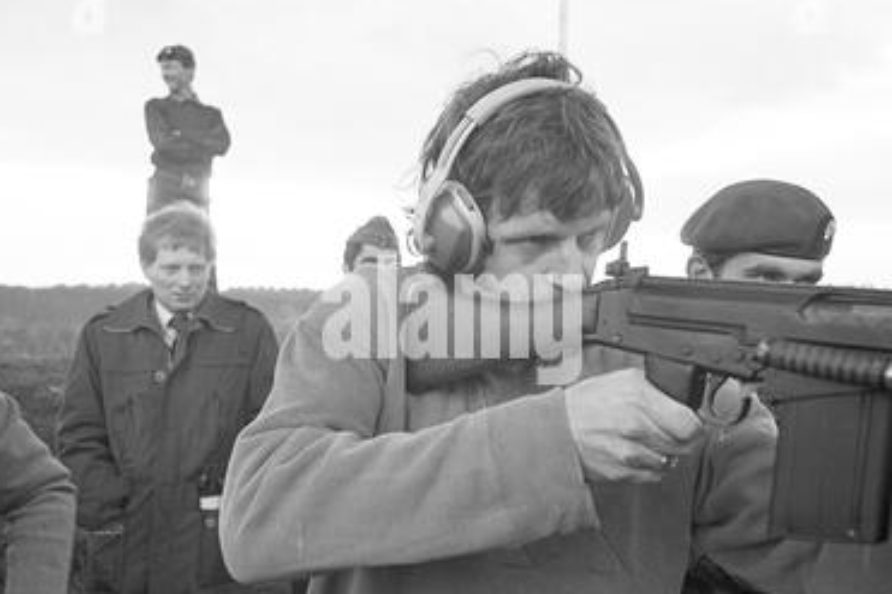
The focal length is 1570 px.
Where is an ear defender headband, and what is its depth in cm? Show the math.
Location: (462, 212)
Endpoints: (412, 229), (616, 133)
Span in pixels = sqrt((616 - 412)**2 + (229 - 133)**2) = 225 px
True span ~ 18.9 cm
Distance from the camera = focal length * true span / span in pixels = 1570 * 18.9 / 225 = 131.9 cm
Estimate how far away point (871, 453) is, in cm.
121.4
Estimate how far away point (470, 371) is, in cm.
129.2
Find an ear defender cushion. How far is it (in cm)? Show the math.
Location: (453, 229)
Endpoints: (453, 181), (453, 272)
Span in pixels = 272 - 181 = 91 px
True span ~ 7.6 cm
Distance from the camera = focal length * true span / span in pixels = 1570 * 7.6 / 91 = 131.1 cm
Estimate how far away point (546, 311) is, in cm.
132.2
